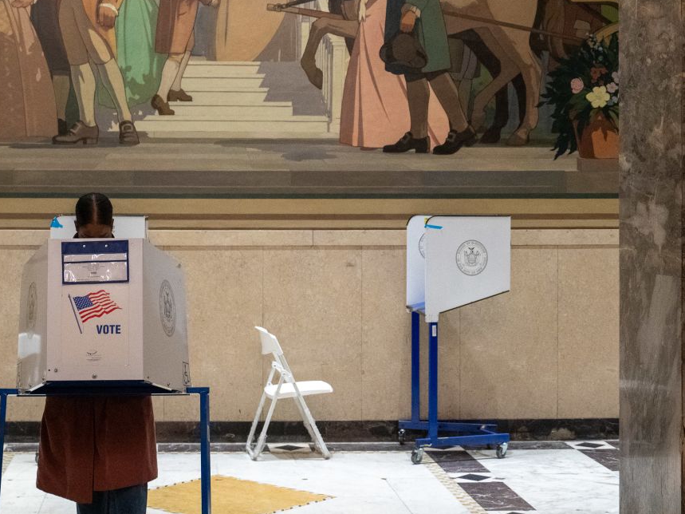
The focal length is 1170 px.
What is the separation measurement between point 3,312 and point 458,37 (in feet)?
12.4

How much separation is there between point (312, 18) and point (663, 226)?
14.3 ft

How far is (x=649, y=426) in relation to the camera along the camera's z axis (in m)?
4.69

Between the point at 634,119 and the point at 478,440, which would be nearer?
the point at 634,119

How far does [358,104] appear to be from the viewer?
8.33 m

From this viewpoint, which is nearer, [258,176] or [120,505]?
[120,505]

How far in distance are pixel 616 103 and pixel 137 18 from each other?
137 inches

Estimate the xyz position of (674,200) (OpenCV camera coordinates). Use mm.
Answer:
(1222, -209, 4451)

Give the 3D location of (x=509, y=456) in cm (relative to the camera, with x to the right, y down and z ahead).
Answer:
(111, 133, 797)

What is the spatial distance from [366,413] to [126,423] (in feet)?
14.0

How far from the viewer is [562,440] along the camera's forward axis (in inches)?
339

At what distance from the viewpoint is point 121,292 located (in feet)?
12.8

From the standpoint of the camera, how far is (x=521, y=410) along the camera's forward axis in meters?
8.64

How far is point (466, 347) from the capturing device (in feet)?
28.1

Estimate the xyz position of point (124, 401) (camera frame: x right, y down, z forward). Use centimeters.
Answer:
(-82, 54, 435)

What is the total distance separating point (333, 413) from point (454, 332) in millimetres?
1048

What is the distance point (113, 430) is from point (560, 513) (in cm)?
288

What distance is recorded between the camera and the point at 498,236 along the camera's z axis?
26.0 feet

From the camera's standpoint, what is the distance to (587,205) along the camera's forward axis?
8.56 m

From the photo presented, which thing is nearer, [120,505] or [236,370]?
[120,505]

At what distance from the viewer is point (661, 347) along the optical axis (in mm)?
4565
